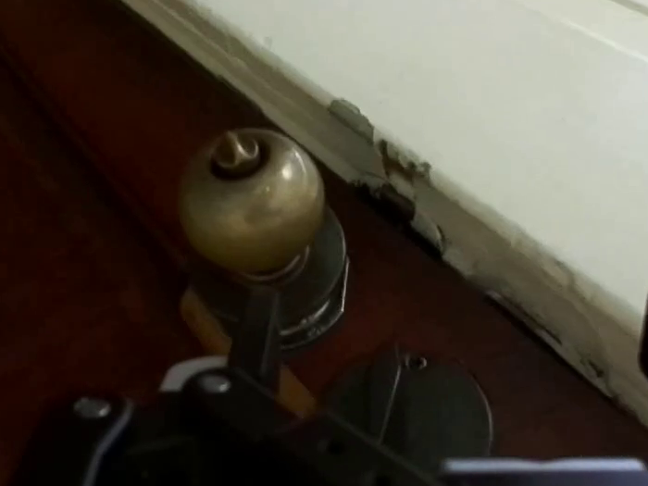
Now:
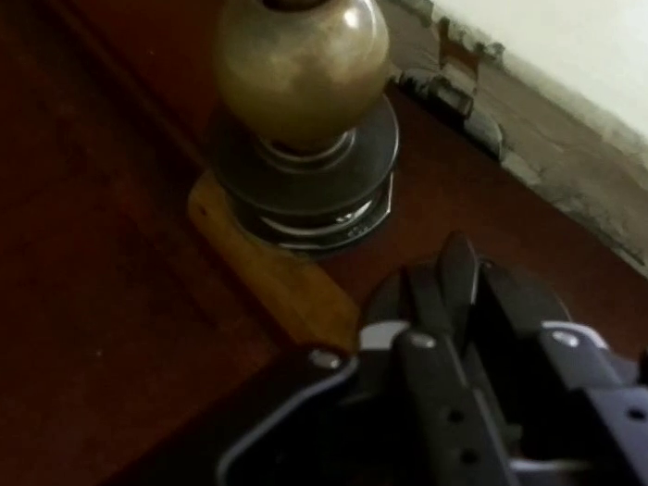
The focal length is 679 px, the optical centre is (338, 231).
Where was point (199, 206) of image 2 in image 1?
[189, 313]
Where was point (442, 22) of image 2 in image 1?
[382, 143]
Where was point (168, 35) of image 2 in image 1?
[159, 157]
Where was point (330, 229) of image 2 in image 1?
[293, 329]
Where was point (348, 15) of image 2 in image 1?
[284, 171]
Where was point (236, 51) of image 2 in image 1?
[195, 206]
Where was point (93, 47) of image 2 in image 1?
[97, 172]
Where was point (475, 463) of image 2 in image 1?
on the gripper
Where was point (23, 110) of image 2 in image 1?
[44, 229]
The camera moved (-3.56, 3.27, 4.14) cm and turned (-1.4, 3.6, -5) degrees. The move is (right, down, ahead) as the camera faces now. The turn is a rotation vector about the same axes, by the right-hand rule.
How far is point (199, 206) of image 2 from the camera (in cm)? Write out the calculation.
Match in image 1: (189, 313)
Lens distortion: small
Corrected for the turn = (189, 313) rotated by (1.4, -3.6, 5) degrees = (138, 282)
Parallax in y = 282 - 206 = 76 px
Pixels from centre = 282 - 231 = 51 px
Depth = (focal length · move down - pixels from centre · move ahead) / parallax = (679 · 3.27 - 51 · 4.14) / 76 = (2220.33 - 211.14) / 76 = 2009.19 / 76 = 26.4 cm
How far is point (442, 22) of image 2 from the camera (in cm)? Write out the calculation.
Match in image 1: (382, 143)
Lens distortion: small
Corrected for the turn = (382, 143) rotated by (1.4, -3.6, 5) degrees = (348, 129)
Parallax in y = 129 - 22 = 107 px
Pixels from centre = 129 - 231 = -102 px
Depth = (focal length · move down - pixels from centre · move ahead) / parallax = (679 · 3.27 - (-102) · 4.14) / 107 = (2220.33 - (-422.28)) / 107 = 2642.61 / 107 = 24.7 cm
